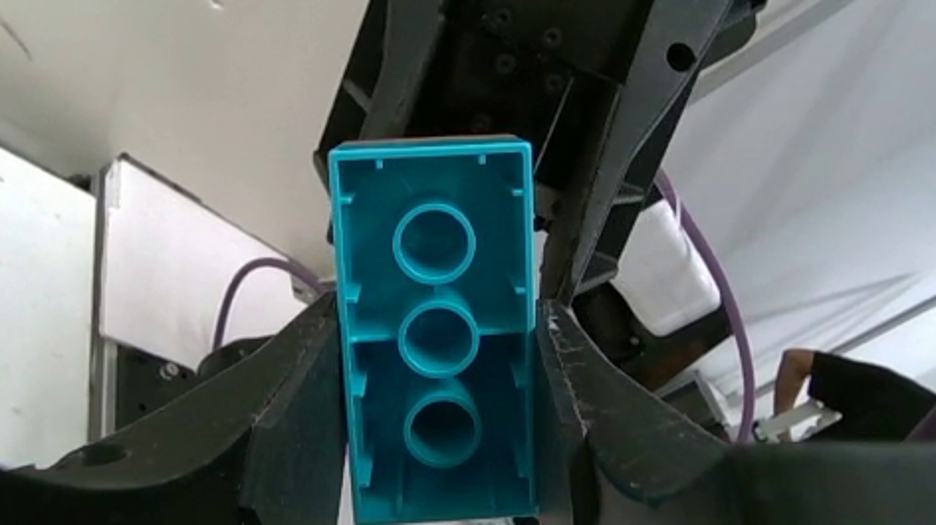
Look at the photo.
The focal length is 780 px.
Operator: check: width of the teal brick at (437, 341) < 7.6 cm? (yes/no)
Robot: yes
Operator: Need to know how long the teal brick at (437, 341) is before moving on.
Robot: about 6.3 cm
